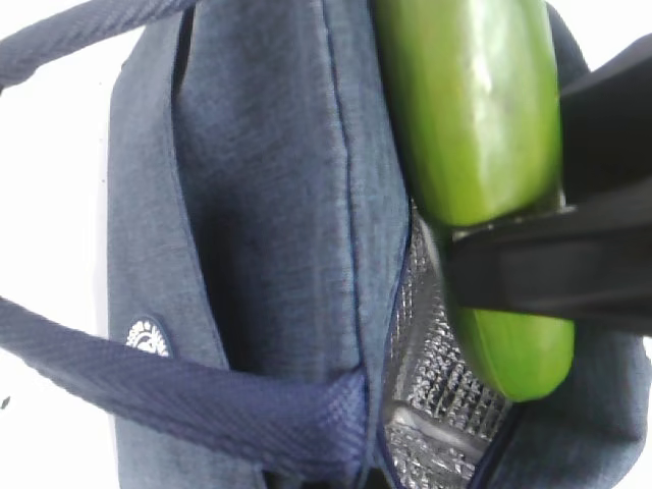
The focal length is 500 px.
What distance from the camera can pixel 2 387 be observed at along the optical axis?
26.0 cm

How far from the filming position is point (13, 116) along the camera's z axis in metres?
0.273

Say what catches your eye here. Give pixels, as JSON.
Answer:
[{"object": "navy fabric", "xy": [265, 204]}]

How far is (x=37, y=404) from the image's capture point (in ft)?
0.860

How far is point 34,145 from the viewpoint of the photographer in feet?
0.905

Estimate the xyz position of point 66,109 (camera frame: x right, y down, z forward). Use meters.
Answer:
(-0.146, -0.067, 0.281)

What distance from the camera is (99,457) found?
0.269 metres

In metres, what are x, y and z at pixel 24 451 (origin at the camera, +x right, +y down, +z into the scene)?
(-0.157, 0.115, 0.261)

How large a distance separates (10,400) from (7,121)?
14.8cm

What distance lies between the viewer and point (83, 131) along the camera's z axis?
0.929 feet

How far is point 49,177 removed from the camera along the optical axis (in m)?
0.278

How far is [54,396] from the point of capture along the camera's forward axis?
26.4 cm
